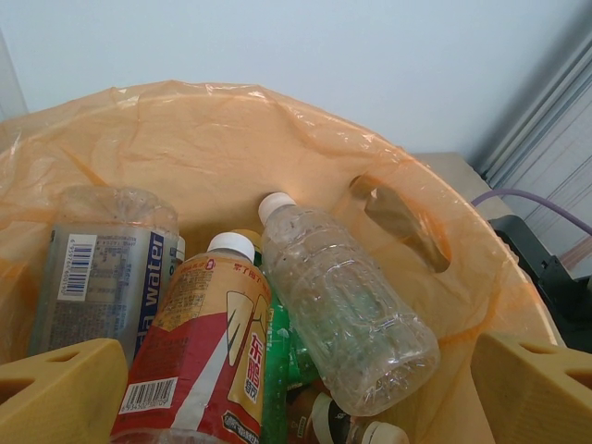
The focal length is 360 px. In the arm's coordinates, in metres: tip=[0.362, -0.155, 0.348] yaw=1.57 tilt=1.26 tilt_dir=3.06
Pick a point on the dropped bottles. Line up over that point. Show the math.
Dropped bottles: pixel (347, 315)
Where the gripper would land: (250, 429)
Error right in the picture ≈ 0.044 m
Error up in the picture ≈ 0.053 m
Picture right, in the arm's axes = (cos(yaw), sin(yaw)) = (cos(1.57), sin(1.57)) = (0.001, 1.000)
Picture up, in the arm's axes = (-sin(yaw), cos(yaw)) = (-1.000, 0.001)
Move = error right × picture right + error up × picture up = 0.044 × (0.001, 1.000) + 0.053 × (-1.000, 0.001) = (-0.053, 0.044) m
Goal = tip + move = (0.362, -0.155) + (-0.053, 0.044) = (0.309, -0.111) m
Length of the move = √((-0.053)² + 0.044²) = 0.069 m
Lined up before the move (within 0.02 m)? 0.069 ≥ 0.02, so no
